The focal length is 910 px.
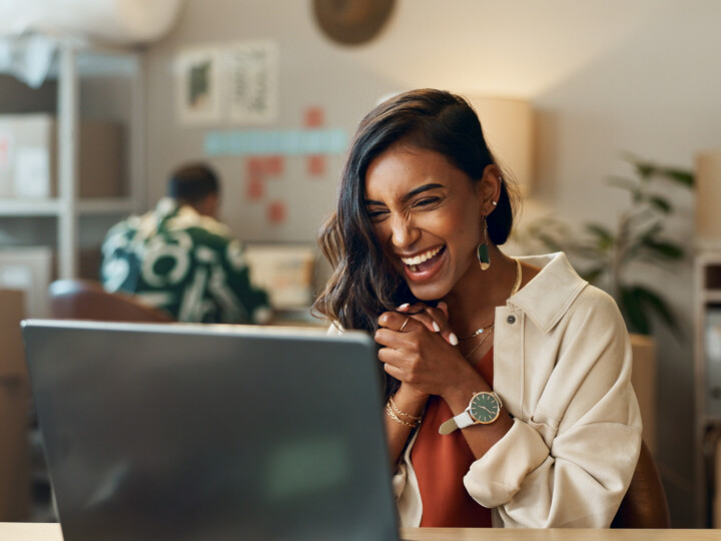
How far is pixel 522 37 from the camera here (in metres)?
3.54

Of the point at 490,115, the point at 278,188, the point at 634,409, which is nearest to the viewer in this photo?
the point at 634,409

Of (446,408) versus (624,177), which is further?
(624,177)

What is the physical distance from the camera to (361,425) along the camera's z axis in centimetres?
63

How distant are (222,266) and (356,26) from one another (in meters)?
1.28

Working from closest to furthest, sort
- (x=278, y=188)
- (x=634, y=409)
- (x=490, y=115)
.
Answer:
(x=634, y=409), (x=490, y=115), (x=278, y=188)

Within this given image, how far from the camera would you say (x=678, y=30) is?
3355 mm

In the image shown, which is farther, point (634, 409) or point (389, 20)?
point (389, 20)

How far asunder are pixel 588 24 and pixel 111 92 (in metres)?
2.14

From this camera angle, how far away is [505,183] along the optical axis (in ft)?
4.37

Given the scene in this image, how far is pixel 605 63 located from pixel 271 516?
10.1 ft

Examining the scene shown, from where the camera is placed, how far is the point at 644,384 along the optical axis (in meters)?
2.50

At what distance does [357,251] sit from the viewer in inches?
49.7

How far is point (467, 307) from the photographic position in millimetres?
1342

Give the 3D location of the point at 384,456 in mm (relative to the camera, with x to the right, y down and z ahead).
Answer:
(16, 130, 636)

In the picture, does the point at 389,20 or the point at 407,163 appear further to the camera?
the point at 389,20

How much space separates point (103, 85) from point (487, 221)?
128 inches

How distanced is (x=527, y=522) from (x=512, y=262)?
39 centimetres

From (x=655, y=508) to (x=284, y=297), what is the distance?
256cm

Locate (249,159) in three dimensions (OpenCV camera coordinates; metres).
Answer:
(-0.48, -0.48, 3.94)

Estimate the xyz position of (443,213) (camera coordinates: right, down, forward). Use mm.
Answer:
(109, -75, 1196)

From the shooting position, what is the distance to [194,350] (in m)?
0.68

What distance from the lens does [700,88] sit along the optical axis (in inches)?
131
